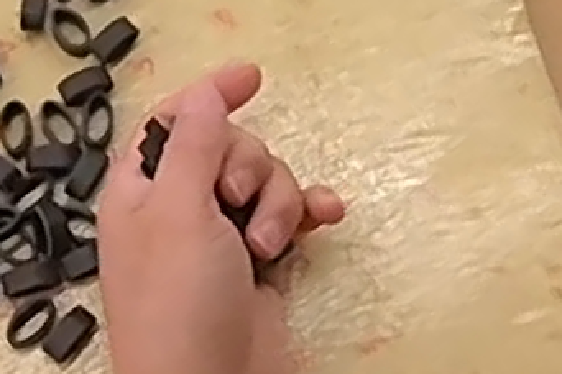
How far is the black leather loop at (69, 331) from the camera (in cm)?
41.5
